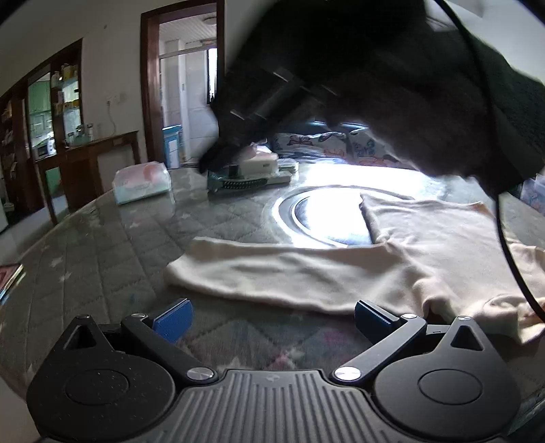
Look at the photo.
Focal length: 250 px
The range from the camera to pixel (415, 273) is 0.222 meters.
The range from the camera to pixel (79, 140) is 1.853 meters.
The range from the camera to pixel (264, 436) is 0.037 meters.
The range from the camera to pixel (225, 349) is 0.170 meters.
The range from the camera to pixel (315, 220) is 0.368 meters.
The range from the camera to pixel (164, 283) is 0.238 meters.
